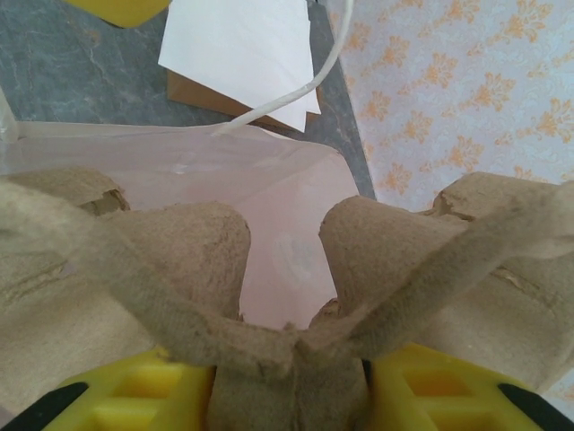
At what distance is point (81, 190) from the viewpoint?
8.6 centimetres

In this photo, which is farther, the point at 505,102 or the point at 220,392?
the point at 505,102

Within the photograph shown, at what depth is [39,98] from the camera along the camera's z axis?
347mm

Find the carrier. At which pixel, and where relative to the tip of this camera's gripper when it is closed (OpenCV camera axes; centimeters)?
(171, 252), offset (-2.4, -2.7, -2.4)

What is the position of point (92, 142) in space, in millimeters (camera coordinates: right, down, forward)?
(-208, -74, 366)

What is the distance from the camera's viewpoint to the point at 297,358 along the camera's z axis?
6.2 centimetres

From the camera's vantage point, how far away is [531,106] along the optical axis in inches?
18.46

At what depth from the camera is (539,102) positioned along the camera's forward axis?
462 millimetres

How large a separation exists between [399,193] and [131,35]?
18.80 inches

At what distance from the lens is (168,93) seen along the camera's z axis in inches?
16.98

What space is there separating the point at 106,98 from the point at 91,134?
0.159ft

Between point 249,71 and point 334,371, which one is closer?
point 334,371

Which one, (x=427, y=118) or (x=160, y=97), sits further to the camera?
(x=427, y=118)

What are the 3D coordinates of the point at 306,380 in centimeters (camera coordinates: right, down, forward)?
(0.3, 3.0, 6.2)

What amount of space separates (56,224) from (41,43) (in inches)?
16.28

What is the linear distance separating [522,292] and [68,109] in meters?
0.42

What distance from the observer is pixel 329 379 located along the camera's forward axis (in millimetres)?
63

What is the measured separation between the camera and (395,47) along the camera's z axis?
0.61 metres
